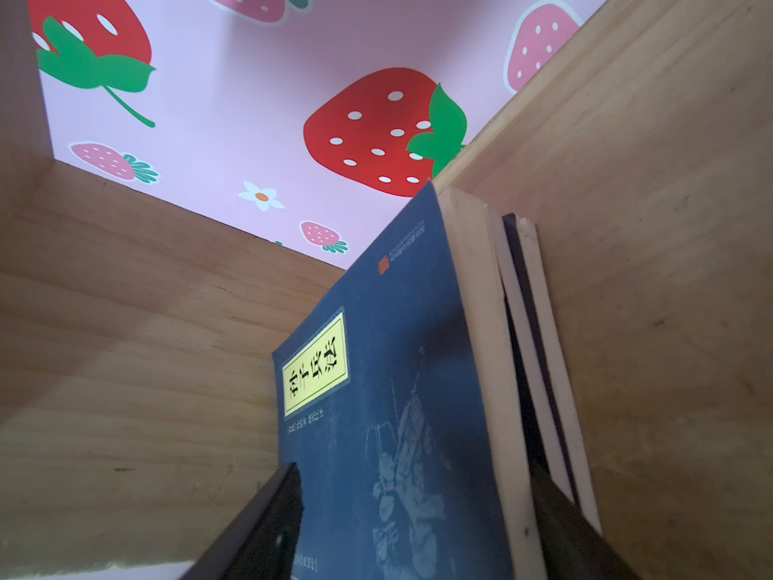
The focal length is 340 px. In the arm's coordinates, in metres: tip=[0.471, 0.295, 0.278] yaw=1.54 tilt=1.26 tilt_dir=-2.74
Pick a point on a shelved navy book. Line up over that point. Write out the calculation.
Shelved navy book: pixel (383, 430)
Spot straight below the gripper: (416, 484)
Gap right in the image ≈ -0.017 m
Gap up in the image ≈ 0.016 m
Image right, in the arm's axes = (cos(yaw), sin(yaw)) = (cos(1.54), sin(1.54)) = (0.031, 1.000)
Image up, in the arm's axes = (-sin(yaw), cos(yaw)) = (-1.000, 0.031)
Move = gap right * image right + gap up * image up = -0.017 * (0.031, 1.000) + 0.016 * (-1.000, 0.031) = (-0.017, -0.017) m
Target = tip + move = (0.471, 0.295) + (-0.017, -0.017) = (0.454, 0.278) m
Distance to move = sqrt((-0.017)^2 + (-0.017)^2) = 0.024 m
Lined up before the move (within 0.02 m)? 0.024 >= 0.02, so no
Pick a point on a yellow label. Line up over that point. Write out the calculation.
Yellow label: pixel (316, 370)
Spot straight below the gripper: (416, 484)
Gap right in the image ≈ -0.074 m
Gap up in the image ≈ 0.053 m
Image right, in the arm's axes = (cos(yaw), sin(yaw)) = (cos(1.54), sin(1.54)) = (0.031, 1.000)
Image up, in the arm's axes = (-sin(yaw), cos(yaw)) = (-1.000, 0.031)
Move = gap right * image right + gap up * image up = -0.074 * (0.031, 1.000) + 0.053 * (-1.000, 0.031) = (-0.055, -0.072) m
Target = tip + move = (0.471, 0.295) + (-0.055, -0.072) = (0.416, 0.223) m
Distance to move = sqrt((-0.055)^2 + (-0.072)^2) = 0.091 m
Lined up before the move (within 0.02 m)? 0.091 >= 0.02, so no
